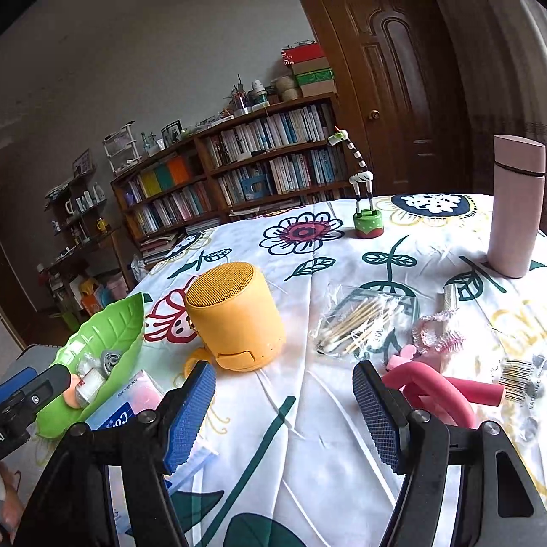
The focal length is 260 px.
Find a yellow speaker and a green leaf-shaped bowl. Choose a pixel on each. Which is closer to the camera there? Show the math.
Yellow speaker: pixel (231, 310), depth ~ 18.4 cm
Green leaf-shaped bowl: pixel (116, 327), depth ~ 33.5 cm
Comparison: 18.4 < 33.5
Closer to the camera: yellow speaker
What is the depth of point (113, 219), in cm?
183.9
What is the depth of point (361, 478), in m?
0.131
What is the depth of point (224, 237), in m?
0.530
